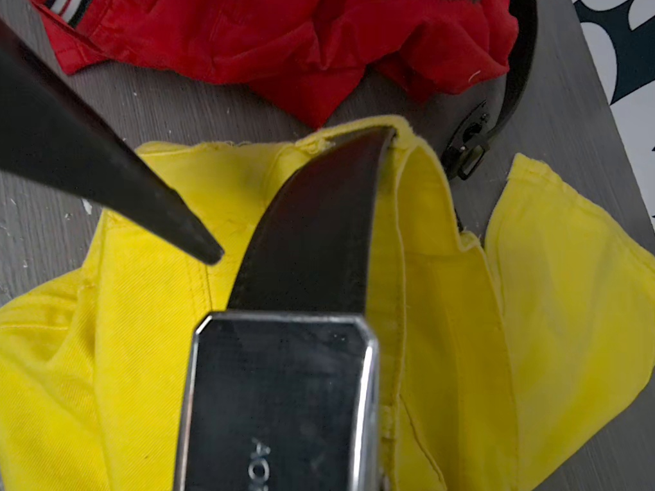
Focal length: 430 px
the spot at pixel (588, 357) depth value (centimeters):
39
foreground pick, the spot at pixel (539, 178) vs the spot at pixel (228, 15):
spot at pixel (228, 15)
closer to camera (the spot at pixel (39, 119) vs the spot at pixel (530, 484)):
spot at pixel (39, 119)
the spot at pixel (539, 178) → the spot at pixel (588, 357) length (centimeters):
16
